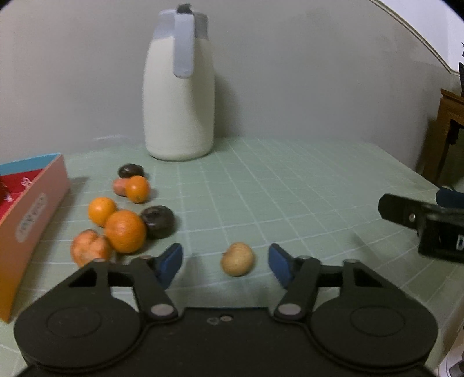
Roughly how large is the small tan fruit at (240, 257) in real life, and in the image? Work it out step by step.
Physical size ≈ 2.8 cm
Opposite edges: (227, 274), (249, 246)
Size in the image = √((249 - 227)² + (274 - 246)²) = 36 px
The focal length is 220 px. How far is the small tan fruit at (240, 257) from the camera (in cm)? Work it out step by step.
Depth = focal length × physical size / size in the image = 220 × 2.8 / 36 = 17.1 cm
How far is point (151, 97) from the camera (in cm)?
30.6
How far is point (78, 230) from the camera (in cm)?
19.6
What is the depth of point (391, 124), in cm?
60.7
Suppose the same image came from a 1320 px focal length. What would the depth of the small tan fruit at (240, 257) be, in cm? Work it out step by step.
Depth = focal length × physical size / size in the image = 1320 × 2.8 / 36 = 102.7 cm
